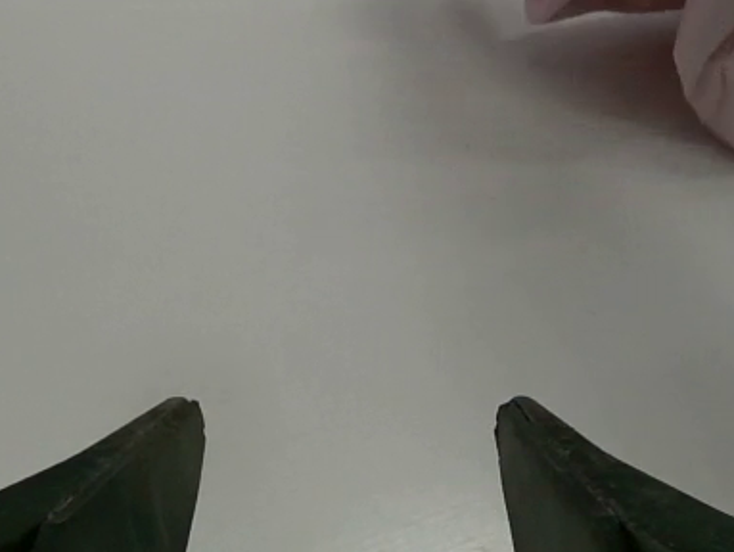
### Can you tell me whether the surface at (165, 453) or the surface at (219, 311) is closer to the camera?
surface at (165, 453)

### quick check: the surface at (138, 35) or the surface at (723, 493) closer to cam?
surface at (723, 493)

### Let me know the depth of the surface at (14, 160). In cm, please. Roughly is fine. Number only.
47

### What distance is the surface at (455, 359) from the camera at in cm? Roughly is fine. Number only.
45

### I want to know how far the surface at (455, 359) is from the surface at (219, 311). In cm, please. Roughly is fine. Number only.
14

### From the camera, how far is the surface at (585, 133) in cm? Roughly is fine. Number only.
60

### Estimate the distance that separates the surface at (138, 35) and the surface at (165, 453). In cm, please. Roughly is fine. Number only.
49

